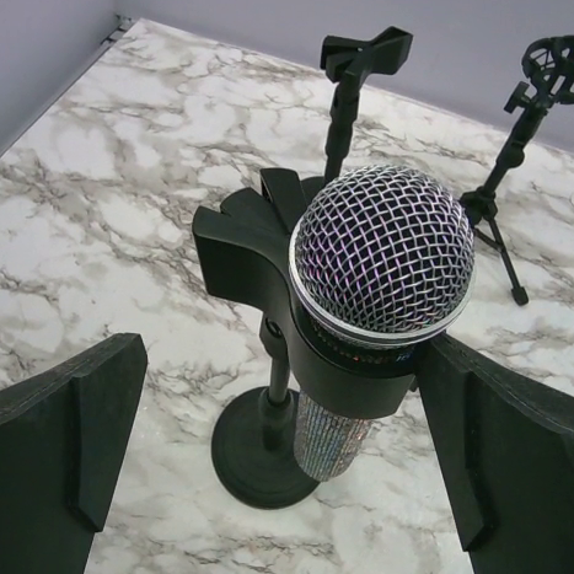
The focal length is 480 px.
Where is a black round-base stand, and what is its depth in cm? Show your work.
Pixel: (261, 475)
Endpoints: (246, 392), (274, 507)
Apparent size = √((274 − 246)² + (507 − 392)²) = 118 px
Actual size ≈ 10.6 cm
Distance from the camera = focal length × actual size / apparent size = 480 × 10.6 / 118 = 43.1 cm
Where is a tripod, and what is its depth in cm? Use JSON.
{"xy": [572, 70], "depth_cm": 46.0}
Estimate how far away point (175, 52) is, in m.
0.729
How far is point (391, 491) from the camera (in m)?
0.438
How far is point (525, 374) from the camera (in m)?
0.506
